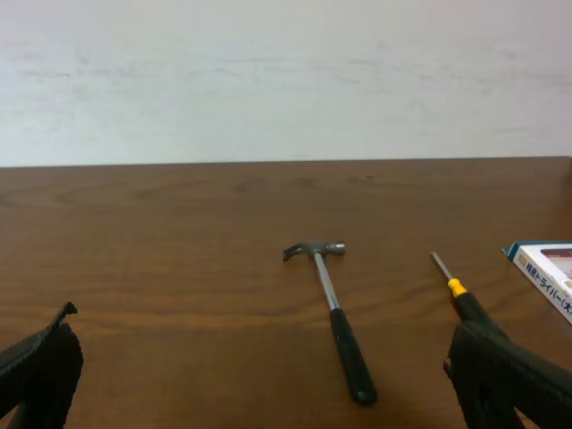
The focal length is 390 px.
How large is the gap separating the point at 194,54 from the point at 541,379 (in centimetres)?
54.1

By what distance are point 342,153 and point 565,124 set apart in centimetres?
35.7

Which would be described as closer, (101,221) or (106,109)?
(101,221)

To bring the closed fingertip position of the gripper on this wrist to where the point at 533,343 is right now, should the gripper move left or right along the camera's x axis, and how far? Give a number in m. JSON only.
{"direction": "right", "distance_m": 0.203}

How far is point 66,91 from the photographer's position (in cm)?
52.4

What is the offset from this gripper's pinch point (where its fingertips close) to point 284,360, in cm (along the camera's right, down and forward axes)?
(0.5, 7.7, 20.1)

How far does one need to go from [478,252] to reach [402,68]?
28.7 cm

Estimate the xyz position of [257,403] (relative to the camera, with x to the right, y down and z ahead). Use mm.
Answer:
(-19, 129, 264)

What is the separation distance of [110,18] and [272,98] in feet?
0.78

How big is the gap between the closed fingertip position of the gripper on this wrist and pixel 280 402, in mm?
195

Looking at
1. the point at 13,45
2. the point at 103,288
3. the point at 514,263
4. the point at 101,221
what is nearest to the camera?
the point at 103,288

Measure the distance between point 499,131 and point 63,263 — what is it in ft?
2.12

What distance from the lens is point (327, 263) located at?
0.40m

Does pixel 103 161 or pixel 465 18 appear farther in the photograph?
pixel 103 161

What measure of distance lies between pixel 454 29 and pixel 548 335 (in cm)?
41.4

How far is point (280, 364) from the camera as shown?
0.29 metres

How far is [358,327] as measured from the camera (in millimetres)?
328

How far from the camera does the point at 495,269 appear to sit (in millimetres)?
401

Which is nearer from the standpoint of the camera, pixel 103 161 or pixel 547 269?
pixel 547 269

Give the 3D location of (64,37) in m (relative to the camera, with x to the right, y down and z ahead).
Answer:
(-0.293, -0.234, 0.489)

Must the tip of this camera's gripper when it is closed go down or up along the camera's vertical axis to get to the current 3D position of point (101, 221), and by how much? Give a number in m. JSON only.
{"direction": "up", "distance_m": 0.026}

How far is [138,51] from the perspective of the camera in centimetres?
50.9

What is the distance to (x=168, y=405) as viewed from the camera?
0.846 ft

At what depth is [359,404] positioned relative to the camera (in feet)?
0.88

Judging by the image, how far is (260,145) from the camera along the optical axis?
601 millimetres

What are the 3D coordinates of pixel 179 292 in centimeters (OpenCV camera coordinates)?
(-9.9, 7.2, 35.3)

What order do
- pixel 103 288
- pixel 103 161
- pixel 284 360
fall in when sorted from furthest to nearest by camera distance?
1. pixel 103 161
2. pixel 103 288
3. pixel 284 360
